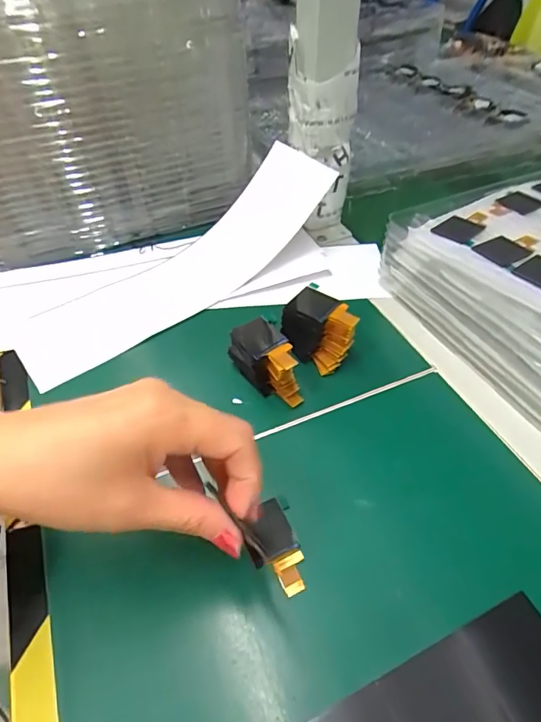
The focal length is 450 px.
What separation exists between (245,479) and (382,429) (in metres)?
0.148

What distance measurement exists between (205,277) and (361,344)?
18.1cm

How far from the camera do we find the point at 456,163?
554mm

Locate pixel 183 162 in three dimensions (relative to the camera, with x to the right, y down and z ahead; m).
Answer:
(-0.084, -0.191, 0.430)

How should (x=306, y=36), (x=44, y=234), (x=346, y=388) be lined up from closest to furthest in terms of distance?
(x=346, y=388), (x=306, y=36), (x=44, y=234)

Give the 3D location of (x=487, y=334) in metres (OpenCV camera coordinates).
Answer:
(0.152, -0.018, 0.314)

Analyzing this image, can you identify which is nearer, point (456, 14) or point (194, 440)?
point (194, 440)

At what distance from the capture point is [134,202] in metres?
0.441

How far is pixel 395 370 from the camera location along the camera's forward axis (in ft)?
1.104

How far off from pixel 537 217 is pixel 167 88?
1.066 ft

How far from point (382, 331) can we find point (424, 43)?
70.0cm

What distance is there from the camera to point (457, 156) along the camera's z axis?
546 millimetres

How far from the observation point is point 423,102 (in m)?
0.660

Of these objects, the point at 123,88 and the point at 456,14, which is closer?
the point at 123,88

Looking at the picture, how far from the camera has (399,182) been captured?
545 mm

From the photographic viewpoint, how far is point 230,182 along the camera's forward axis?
1.515ft

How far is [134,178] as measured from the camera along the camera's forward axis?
42.3cm

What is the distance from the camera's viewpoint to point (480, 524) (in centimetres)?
29.0

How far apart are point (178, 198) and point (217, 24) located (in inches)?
5.86

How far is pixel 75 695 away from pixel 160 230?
0.394 meters

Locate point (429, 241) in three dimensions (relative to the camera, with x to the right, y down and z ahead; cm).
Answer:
(12.2, -9.2, 34.3)

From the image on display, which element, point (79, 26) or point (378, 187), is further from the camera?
point (378, 187)

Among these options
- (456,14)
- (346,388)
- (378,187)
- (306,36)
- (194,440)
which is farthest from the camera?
(456,14)
